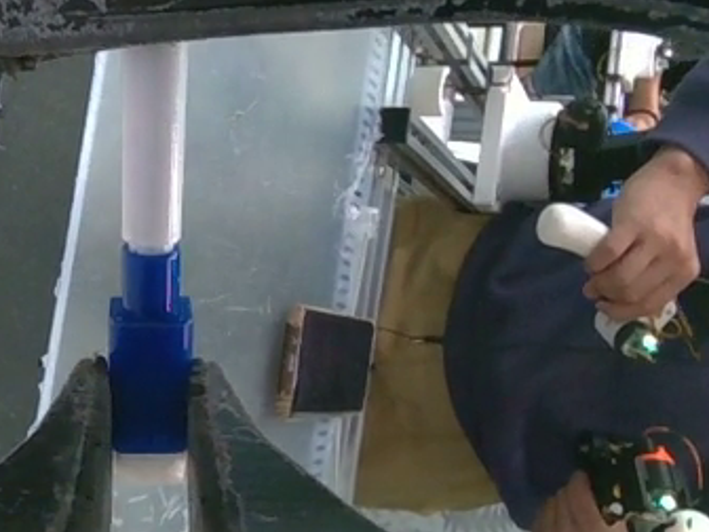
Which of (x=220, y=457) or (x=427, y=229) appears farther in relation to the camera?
(x=427, y=229)

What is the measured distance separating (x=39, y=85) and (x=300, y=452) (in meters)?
0.389

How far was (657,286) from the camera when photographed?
78.8 cm

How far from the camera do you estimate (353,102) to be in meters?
0.697

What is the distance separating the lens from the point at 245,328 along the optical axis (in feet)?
1.841

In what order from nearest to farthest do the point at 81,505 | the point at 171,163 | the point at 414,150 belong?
the point at 81,505 < the point at 171,163 < the point at 414,150

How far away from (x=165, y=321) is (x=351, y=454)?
2.194 feet

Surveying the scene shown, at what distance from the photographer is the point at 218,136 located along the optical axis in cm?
50.2

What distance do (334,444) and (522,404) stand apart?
29.8 cm

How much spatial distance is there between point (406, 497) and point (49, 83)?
0.739 metres

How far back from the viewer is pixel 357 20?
107mm

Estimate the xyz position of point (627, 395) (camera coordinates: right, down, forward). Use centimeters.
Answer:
(25.1, 12.3, 93.1)

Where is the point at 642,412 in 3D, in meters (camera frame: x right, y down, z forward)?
(0.263, 0.138, 0.928)

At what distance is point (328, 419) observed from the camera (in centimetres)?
70.7

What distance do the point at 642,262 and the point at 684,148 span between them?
12.0cm

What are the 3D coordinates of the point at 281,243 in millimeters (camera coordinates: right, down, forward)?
(-49, -15, 600)

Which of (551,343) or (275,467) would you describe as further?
(551,343)

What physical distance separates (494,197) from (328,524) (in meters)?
0.930

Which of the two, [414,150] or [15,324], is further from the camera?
[414,150]

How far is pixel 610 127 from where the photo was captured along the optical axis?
0.988 metres

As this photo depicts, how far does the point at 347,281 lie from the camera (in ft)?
2.371

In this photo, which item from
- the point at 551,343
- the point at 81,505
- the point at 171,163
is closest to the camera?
the point at 81,505

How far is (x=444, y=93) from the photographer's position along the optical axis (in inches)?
33.75
